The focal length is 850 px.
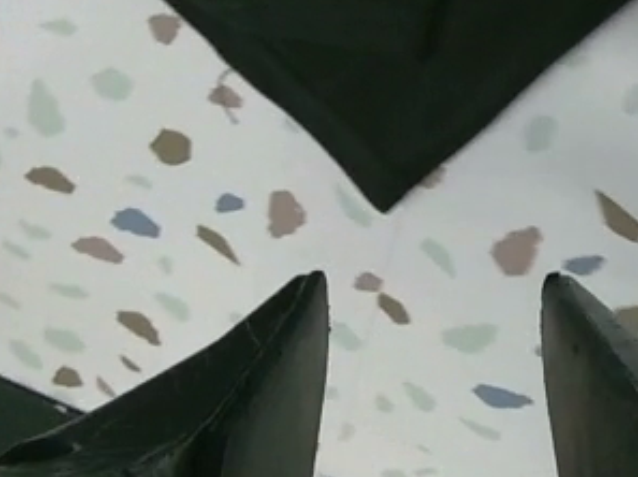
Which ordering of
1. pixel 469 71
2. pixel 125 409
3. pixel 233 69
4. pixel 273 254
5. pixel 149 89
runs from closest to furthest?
pixel 125 409
pixel 469 71
pixel 233 69
pixel 149 89
pixel 273 254

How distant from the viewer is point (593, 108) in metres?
0.19

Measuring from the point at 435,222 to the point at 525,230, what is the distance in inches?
1.03

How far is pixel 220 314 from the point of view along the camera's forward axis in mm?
310

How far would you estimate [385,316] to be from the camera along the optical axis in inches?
10.81

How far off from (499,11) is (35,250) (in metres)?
0.21

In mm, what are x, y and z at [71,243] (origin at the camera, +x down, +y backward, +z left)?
(1, -317, 87)

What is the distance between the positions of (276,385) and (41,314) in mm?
275

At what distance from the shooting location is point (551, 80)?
19.4cm

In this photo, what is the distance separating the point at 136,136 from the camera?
266mm

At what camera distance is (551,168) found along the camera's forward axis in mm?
210

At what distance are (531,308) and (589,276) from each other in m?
0.02

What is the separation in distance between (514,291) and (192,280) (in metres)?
0.12

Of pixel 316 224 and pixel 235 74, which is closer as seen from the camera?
pixel 235 74

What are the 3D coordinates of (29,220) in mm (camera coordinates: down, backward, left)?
(-7, -318, 102)

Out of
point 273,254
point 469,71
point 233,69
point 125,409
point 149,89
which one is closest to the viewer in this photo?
point 125,409

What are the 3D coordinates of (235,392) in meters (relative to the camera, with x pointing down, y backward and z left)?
(0.016, -0.094, 0.009)

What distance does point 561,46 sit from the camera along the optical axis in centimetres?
18.3

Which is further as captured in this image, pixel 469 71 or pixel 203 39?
pixel 203 39

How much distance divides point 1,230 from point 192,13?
5.81 inches

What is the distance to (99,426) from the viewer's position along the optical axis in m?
0.09

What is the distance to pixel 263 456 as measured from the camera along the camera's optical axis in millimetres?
98
